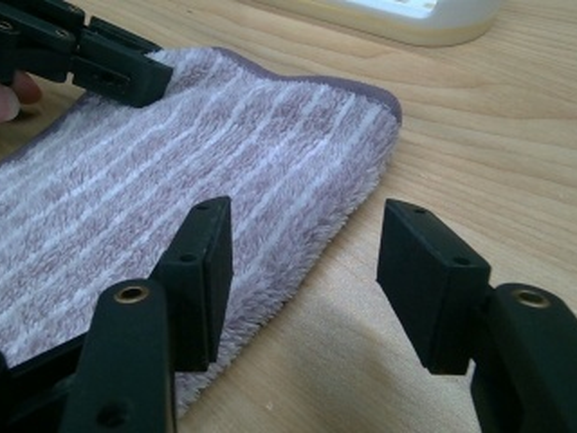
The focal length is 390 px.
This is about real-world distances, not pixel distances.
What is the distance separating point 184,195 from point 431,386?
105 millimetres

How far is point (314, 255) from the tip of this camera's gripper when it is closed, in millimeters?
23

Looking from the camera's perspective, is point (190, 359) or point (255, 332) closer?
point (190, 359)

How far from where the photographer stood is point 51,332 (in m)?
0.121

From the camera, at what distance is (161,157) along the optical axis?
0.532ft

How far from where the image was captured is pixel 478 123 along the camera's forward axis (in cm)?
17.0

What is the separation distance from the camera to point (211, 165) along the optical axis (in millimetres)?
158

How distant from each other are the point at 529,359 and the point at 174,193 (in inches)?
4.98

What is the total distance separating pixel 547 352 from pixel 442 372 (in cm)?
2.7

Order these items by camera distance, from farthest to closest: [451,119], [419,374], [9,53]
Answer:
[451,119] > [9,53] > [419,374]

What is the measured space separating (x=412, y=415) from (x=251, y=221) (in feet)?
0.253

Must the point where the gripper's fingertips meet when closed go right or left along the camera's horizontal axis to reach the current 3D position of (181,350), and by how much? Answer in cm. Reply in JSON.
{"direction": "left", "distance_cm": 2.5}

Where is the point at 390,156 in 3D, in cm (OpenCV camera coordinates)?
(3.9, -2.3, 15.3)

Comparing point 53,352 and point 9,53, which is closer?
point 53,352

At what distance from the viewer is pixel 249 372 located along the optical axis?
118 mm

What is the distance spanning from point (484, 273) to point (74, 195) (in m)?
0.149

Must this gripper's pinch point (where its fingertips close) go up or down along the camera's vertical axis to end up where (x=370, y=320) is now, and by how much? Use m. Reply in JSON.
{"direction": "down", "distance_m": 0.026}

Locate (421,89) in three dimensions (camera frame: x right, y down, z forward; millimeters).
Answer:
(62, -60, 187)

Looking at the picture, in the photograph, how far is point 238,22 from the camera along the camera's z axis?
0.787 ft

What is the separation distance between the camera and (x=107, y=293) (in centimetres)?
6.7

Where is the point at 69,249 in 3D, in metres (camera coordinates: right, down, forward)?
(-0.080, 0.012, 0.140)

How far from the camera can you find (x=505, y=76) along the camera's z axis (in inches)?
7.37

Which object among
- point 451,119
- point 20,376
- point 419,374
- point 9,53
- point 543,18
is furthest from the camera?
point 543,18

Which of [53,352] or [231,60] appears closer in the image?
[53,352]

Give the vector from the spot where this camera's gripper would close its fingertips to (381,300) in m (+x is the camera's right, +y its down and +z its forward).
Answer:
(0.025, 0.021, 0.015)

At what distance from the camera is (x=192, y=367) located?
7.5cm

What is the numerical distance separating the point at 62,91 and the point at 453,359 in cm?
23.1
